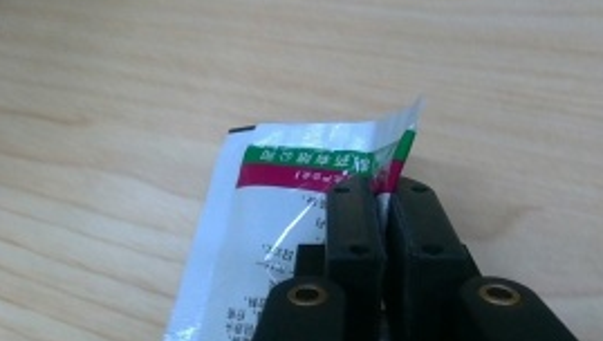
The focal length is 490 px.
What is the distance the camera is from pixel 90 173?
0.15m

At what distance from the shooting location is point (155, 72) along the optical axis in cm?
16.9

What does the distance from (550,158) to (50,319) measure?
0.14 meters

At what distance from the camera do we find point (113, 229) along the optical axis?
0.447 feet

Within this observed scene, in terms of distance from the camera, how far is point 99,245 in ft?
0.44

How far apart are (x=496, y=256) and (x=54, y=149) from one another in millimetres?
133

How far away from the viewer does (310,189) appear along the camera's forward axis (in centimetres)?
11.6

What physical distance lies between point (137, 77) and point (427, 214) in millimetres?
119

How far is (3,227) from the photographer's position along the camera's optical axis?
0.14 metres

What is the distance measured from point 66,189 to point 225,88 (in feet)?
0.19

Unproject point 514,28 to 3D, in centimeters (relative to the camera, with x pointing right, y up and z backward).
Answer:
(7.5, 5.0, -17.0)

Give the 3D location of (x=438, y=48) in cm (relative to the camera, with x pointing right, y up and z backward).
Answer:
(4.7, 4.2, -16.7)

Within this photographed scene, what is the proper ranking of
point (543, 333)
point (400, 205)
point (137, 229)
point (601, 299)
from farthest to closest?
point (137, 229) → point (601, 299) → point (400, 205) → point (543, 333)

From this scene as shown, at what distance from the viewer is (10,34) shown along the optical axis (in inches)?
7.32

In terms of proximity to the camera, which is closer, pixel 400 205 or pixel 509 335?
pixel 509 335

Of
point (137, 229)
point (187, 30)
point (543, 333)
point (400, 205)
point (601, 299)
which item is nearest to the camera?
point (543, 333)

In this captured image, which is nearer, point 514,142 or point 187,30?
point 514,142

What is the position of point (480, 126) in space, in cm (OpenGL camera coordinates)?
(5.5, 1.3, -14.7)

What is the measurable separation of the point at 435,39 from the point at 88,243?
0.420ft

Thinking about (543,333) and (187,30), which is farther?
(187,30)

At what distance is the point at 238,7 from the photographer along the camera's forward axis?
186 millimetres

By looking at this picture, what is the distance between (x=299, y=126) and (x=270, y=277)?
0.04 metres

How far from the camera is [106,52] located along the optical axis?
0.18 m
